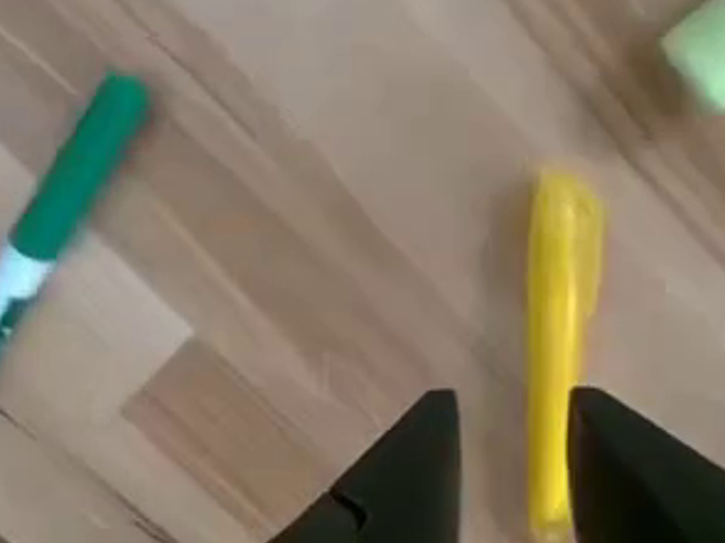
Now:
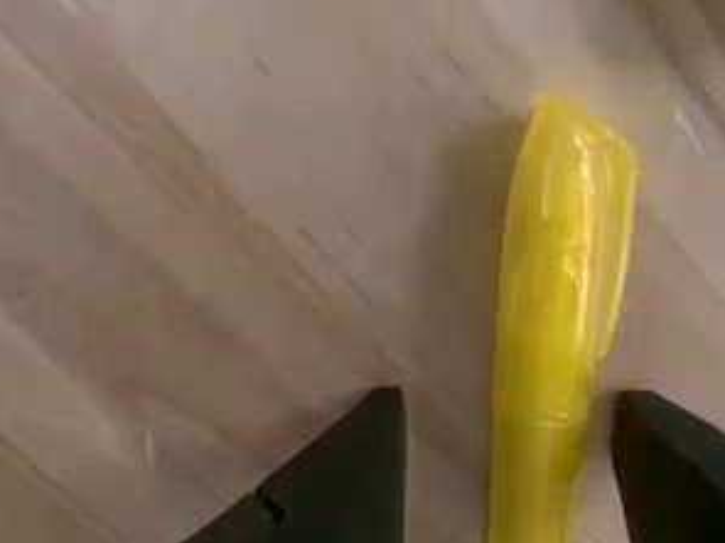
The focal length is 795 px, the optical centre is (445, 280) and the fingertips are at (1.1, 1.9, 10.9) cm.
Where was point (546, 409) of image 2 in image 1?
[557, 351]
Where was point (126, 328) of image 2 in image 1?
[316, 310]
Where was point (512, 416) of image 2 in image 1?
[538, 355]
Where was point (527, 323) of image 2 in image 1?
[542, 297]
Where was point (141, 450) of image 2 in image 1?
[321, 383]
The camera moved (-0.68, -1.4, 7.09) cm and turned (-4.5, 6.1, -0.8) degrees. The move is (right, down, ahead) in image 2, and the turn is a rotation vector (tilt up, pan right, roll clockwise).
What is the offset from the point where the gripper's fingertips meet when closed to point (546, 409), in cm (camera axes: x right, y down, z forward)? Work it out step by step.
Same point in image 1: (557, 351)
Lens distortion: small
With the camera's turn undone = (557, 351) rotated by (4.5, -6.1, 0.8) degrees = (471, 289)
Shift in y = 289 - 409 = -120 px
Pixels from centre = 289 - 280 = 9 px
Depth = (focal length * move down - pixels from centre * move ahead) / shift = (795 * (-1.4) - 9 * 7.09) / (-120) = (-1113 - 63.81) / (-120) = -1176.81 / (-120) = 9.8 cm
Right of the camera = (x - centre x) * depth / focal length = (546 - 445) * 9.8 / 795 = 1.2 cm
Down from the camera = (y - centre y) * depth / focal length = (409 - 280) * 9.8 / 795 = 1.6 cm
Offset = (right, down, depth) - fingertips = (1.2, 1.6, 9.8) - (1.1, 1.9, 10.9) = (0.1, -0.3, -1.1) cm
Between the fingers? yes
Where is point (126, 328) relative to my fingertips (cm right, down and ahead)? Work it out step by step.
Same point in image 1: (316, 310)
Lens distortion: small
With the camera's turn undone = (316, 310) rotated by (4.5, -6.1, 0.8) degrees = (227, 245)
Shift in x = 227 - 126 = 101 px
Pixels from centre = 227 - 445 = -218 px
Depth = (focal length * move right - pixels from centre * move ahead) / shift = (795 * (-0.68) - (-218) * 7.09) / 101 = (-540.6 - (-1545.62)) / 101 = 1005.02 / 101 = 10.0 cm
Right of the camera = (x - centre x) * depth / focal length = (126 - 445) * 10.0 / 795 = -4.0 cm
Down from the camera = (y - centre y) * depth / focal length = (328 - 280) * 10.0 / 795 = 0.6 cm
Offset = (right, down, depth) - fingertips = (-4.0, 0.6, 10.0) - (1.1, 1.9, 10.9) = (-5.1, -1.3, -0.9) cm
Between the fingers? no
